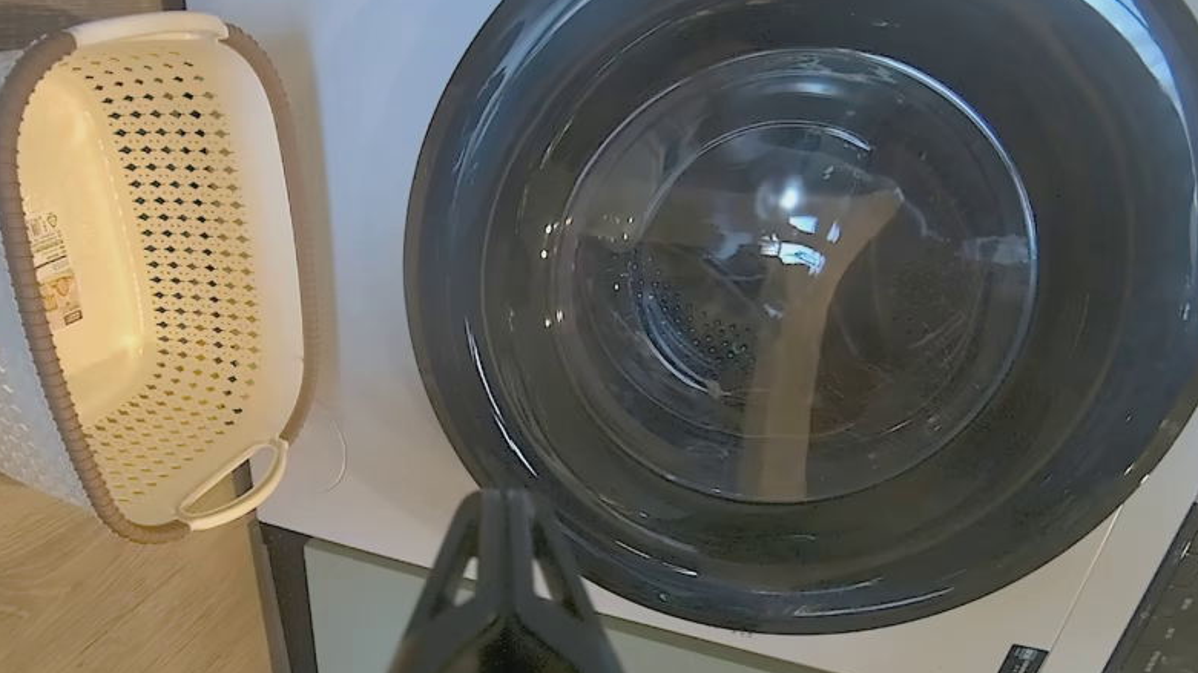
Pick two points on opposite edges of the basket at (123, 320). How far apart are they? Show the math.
Real span ~ 30.2 cm
Edges: (43, 39), (185, 534)
Span in pixels = sqrt((185 - 43)**2 + (534 - 39)**2) = 515 px
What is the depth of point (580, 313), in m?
0.56
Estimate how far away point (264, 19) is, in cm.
54.4
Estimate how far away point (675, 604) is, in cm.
57.2
